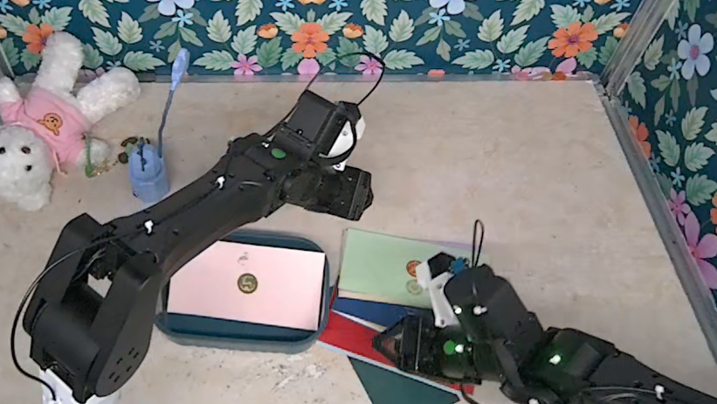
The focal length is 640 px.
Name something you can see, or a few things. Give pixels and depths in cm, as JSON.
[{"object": "white teddy bear pink shirt", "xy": [37, 134], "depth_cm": 103.2}]
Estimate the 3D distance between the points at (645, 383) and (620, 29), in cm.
80.7
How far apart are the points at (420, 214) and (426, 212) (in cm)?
1.4
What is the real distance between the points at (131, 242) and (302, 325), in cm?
44.3
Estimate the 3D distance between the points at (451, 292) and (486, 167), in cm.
47.4
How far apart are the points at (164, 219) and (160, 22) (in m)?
0.678
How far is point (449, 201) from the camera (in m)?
1.052
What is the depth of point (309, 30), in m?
1.177
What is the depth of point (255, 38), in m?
1.193
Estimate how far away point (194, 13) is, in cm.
114.9
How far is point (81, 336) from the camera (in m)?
0.517
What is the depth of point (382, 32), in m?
1.189
